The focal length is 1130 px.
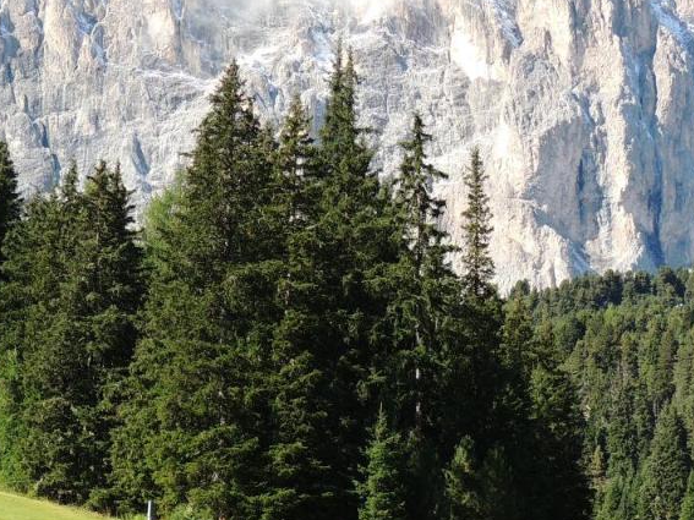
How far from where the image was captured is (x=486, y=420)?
178 ft

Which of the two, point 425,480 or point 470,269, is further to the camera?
point 470,269

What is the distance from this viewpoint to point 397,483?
1744 inches

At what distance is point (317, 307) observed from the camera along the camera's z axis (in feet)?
157

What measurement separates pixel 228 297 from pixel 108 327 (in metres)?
11.3

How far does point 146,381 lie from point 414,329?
12.2 m

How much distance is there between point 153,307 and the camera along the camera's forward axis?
51.2 m

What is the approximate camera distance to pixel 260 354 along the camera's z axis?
45327mm

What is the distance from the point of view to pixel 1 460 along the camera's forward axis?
5823cm

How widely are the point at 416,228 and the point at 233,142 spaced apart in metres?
9.11

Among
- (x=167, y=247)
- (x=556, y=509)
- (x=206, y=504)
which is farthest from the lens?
(x=556, y=509)

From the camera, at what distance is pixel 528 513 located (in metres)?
55.8

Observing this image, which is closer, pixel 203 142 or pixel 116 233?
pixel 203 142

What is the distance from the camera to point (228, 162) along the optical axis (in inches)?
1898

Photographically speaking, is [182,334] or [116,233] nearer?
[182,334]

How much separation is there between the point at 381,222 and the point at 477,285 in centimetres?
939

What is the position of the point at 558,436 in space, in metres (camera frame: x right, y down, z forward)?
(12.87, 10.77, 70.45)

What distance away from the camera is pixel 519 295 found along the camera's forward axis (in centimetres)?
7739

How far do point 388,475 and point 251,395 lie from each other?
6125 mm

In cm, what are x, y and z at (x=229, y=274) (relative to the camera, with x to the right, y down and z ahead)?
(-482, 61, 4616)

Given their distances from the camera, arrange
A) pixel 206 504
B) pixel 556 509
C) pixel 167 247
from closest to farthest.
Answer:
1. pixel 206 504
2. pixel 167 247
3. pixel 556 509

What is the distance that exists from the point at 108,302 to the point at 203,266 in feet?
33.9

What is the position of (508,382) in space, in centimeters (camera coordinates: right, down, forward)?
(817, 623, 5845)
